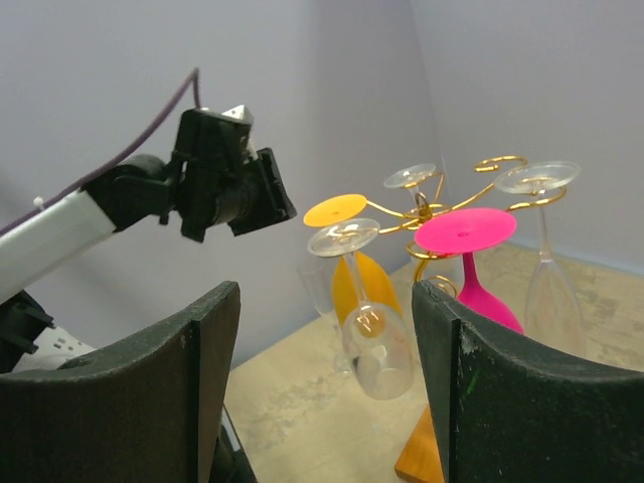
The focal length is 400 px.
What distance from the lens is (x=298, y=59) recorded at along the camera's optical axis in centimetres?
80.5

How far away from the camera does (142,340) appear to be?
9.0 centimetres

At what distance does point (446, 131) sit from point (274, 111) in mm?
432

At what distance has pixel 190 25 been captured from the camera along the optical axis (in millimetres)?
708

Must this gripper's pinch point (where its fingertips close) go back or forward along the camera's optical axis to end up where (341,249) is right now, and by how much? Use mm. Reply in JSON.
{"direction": "forward", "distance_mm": 185}

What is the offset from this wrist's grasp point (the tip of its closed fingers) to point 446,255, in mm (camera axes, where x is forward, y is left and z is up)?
(142, -88, 10)

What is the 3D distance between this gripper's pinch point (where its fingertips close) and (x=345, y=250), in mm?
182

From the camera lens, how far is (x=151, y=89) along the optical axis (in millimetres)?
703

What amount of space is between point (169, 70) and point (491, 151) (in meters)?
0.683

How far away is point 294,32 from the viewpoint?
78.9 cm

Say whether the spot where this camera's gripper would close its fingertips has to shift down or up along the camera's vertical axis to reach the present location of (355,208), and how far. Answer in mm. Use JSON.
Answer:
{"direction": "up", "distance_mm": 57}

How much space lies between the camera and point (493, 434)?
76 millimetres

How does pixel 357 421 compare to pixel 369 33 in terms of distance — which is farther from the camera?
pixel 369 33

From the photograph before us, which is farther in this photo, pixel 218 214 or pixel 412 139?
pixel 412 139

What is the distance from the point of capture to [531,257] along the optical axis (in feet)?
2.753

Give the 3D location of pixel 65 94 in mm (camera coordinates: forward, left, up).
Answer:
(651, 438, 255)

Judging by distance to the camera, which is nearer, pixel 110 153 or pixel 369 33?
pixel 110 153

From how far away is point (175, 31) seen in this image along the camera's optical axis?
0.700 m

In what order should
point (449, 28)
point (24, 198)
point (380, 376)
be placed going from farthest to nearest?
point (449, 28), point (24, 198), point (380, 376)

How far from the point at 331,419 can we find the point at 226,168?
1.414 ft

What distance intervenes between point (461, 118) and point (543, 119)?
206 millimetres

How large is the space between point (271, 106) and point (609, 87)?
59.3cm

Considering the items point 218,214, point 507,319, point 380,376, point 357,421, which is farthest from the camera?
point 357,421

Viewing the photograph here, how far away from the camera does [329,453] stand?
22.55 inches

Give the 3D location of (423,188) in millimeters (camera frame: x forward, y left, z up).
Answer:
(1017, -243, 150)

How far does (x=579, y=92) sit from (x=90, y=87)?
32.73 inches

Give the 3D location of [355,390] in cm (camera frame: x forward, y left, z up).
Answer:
(66.2, -4.5, -24.1)
